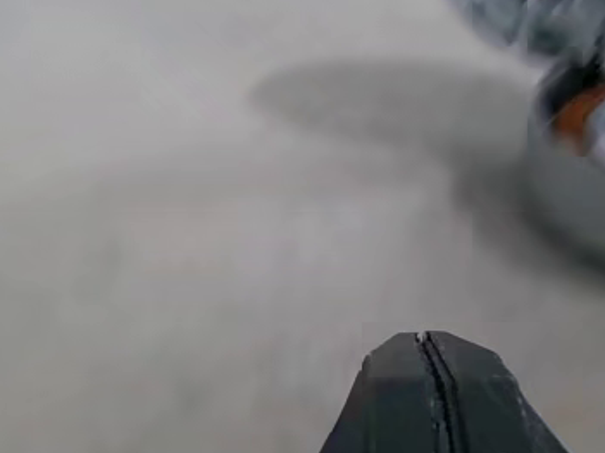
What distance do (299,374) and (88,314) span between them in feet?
0.177

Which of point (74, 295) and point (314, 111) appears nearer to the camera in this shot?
point (74, 295)

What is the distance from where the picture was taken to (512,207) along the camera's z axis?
201mm

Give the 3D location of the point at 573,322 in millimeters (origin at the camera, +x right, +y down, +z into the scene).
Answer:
(66, 23, 160)

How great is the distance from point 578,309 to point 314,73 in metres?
0.152

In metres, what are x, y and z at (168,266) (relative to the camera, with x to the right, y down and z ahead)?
(-0.035, 0.011, 0.180)

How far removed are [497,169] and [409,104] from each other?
1.98 inches

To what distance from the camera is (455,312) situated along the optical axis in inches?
6.41

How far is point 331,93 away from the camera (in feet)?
0.854

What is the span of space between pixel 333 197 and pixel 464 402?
13.7 centimetres

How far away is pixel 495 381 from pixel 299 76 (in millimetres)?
213

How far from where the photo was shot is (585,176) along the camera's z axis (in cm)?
17.1

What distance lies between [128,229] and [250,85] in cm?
9.6

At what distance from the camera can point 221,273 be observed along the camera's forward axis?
17.7cm

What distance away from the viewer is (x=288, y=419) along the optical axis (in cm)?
13.9

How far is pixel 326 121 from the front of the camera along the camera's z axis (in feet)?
0.797

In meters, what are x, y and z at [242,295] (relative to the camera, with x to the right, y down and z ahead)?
(-0.015, 0.017, 0.170)

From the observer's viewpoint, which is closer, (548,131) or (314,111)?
(548,131)

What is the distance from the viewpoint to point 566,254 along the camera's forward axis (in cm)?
18.2

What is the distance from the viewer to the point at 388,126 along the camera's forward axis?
9.48 inches
